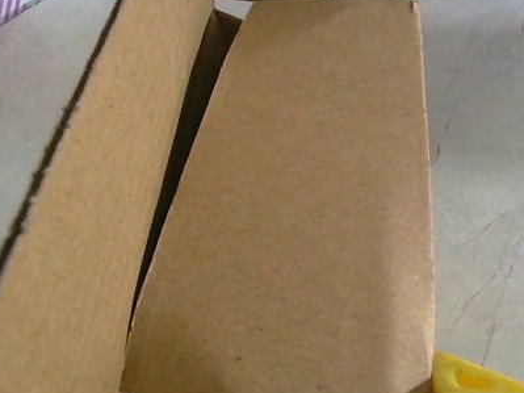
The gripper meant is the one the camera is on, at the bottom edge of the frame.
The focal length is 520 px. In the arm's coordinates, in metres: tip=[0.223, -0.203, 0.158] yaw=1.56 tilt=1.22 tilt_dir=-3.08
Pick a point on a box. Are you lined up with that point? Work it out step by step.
Box: at (227, 199)
Where the gripper would land if it went straight down: (270, 388)
Offset right in the picture ≈ -0.003 m
Offset up in the picture ≈ 0.028 m
Picture right, in the arm's axes = (cos(yaw), sin(yaw)) = (cos(1.56), sin(1.56)) = (0.011, 1.000)
Picture up, in the arm's axes = (-sin(yaw), cos(yaw)) = (-1.000, 0.011)
Move = offset right × picture right + offset up × picture up = -0.003 × (0.011, 1.000) + 0.028 × (-1.000, 0.011) = (-0.028, -0.003) m
Target = tip + move = (0.223, -0.203) + (-0.028, -0.003) = (0.195, -0.206) m
Distance to move = √((-0.028)² + (-0.003)²) = 0.028 m
Lined up (within 0.02 m)? 0.028 ≥ 0.02, so no
